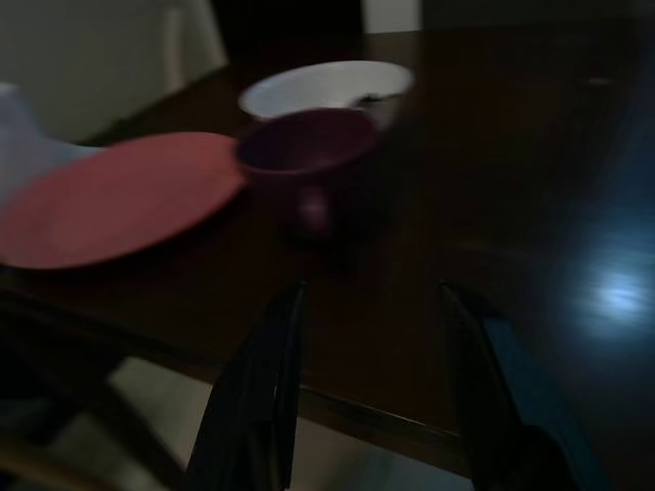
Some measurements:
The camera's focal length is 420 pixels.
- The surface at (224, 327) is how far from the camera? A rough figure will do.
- 236 millimeters.
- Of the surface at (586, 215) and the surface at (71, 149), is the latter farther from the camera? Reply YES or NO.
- YES.
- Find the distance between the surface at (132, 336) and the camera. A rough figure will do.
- 251 millimeters.
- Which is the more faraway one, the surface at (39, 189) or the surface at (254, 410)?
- The surface at (39, 189).
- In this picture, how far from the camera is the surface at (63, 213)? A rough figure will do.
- 366 millimeters.
